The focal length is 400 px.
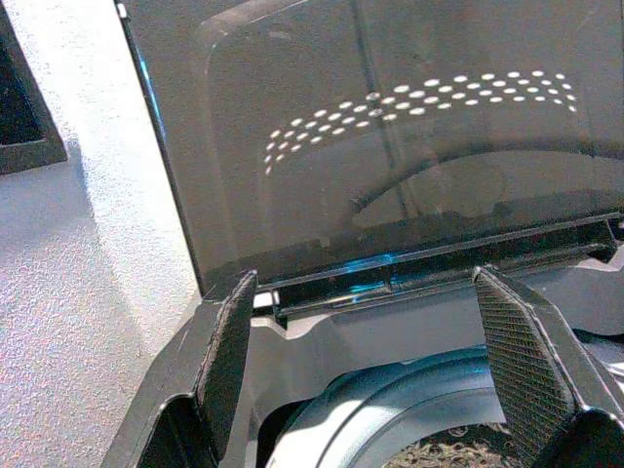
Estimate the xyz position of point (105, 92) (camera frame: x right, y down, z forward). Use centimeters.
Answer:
(-25.3, -17.0, 47.8)

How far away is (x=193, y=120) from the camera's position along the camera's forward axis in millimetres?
330

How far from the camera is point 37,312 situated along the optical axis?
0.359 meters

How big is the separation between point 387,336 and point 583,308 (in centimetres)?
17.5

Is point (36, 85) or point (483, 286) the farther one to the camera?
point (36, 85)

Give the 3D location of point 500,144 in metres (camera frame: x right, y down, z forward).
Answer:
(0.160, -0.075, 0.339)

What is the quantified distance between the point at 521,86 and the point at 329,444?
1.173ft

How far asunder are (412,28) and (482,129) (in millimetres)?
100

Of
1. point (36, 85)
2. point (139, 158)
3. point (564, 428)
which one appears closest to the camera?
point (564, 428)

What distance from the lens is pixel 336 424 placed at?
38.0cm

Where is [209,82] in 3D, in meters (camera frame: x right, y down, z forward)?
(-0.086, -0.122, 0.321)

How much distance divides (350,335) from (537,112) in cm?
25.1

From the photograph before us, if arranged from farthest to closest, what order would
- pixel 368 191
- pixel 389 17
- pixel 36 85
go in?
pixel 36 85 → pixel 368 191 → pixel 389 17

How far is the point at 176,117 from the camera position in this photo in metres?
0.330

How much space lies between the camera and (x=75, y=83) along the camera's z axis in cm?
46.1

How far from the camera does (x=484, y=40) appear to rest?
12.20 inches

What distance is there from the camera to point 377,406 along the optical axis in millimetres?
396

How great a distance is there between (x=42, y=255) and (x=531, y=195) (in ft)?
1.525

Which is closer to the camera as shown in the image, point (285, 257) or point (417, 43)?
point (417, 43)

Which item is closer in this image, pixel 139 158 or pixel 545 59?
pixel 545 59

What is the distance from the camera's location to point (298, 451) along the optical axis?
0.360 metres

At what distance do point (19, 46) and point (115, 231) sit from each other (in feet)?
0.743

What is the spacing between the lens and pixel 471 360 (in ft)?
1.321
